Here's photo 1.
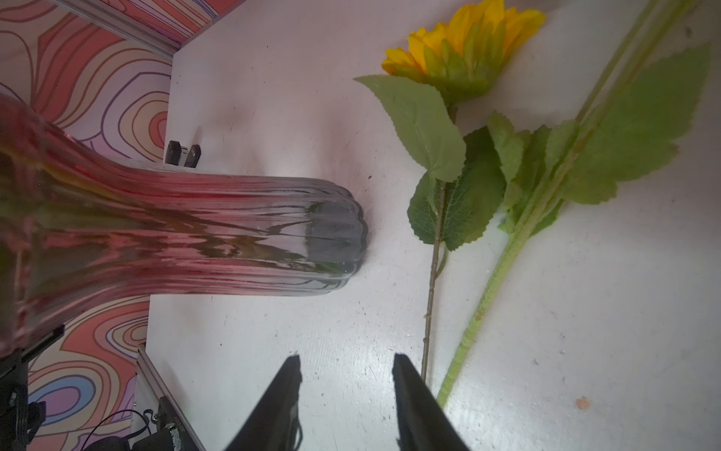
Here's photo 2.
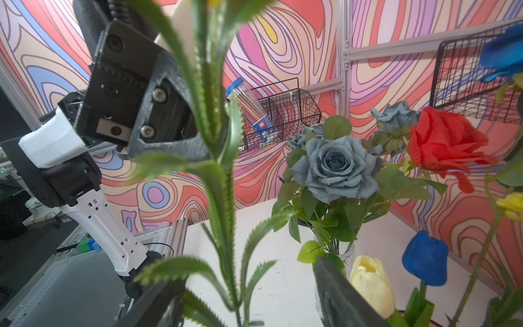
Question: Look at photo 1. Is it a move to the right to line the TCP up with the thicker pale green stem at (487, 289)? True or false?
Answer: true

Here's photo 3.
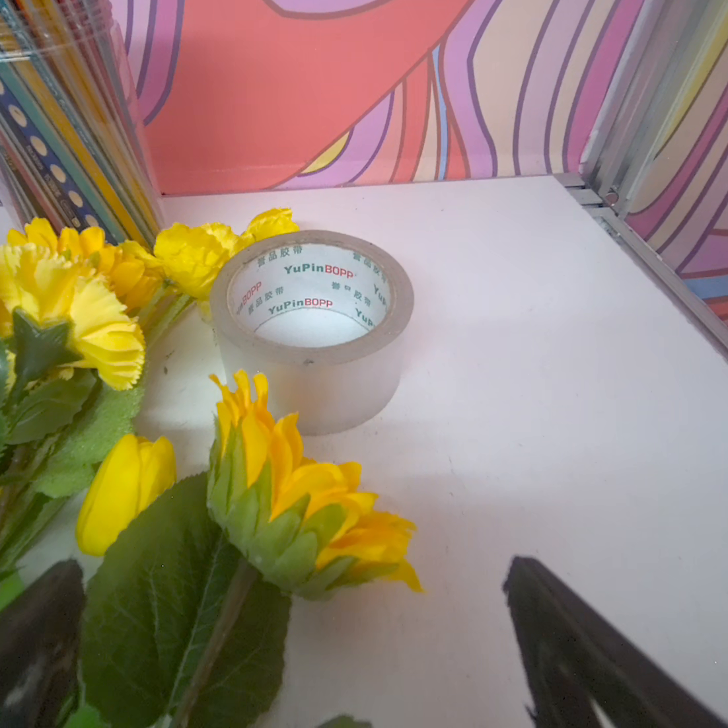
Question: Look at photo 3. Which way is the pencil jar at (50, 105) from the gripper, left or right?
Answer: left

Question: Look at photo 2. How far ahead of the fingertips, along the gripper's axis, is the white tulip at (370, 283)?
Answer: 0.031 m

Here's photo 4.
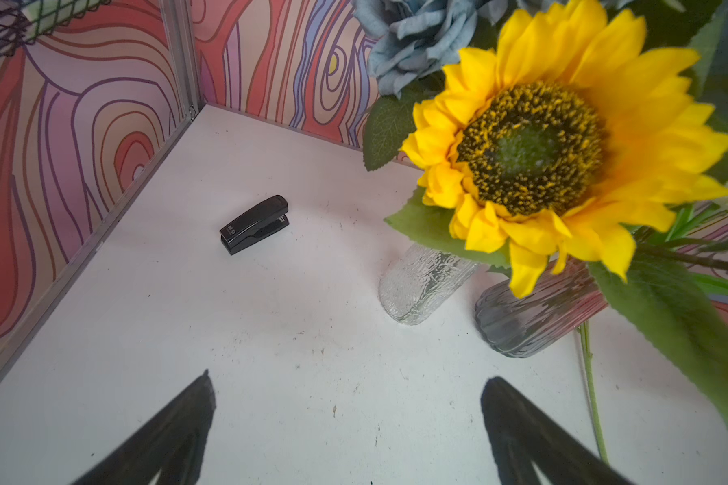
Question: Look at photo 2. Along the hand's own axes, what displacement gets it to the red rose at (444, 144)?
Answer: 0.188 m right, 0.023 m up and 0.107 m forward

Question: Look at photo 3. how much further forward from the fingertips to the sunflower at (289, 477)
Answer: 0.035 m

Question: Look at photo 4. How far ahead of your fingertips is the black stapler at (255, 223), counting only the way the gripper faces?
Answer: 0.288 m

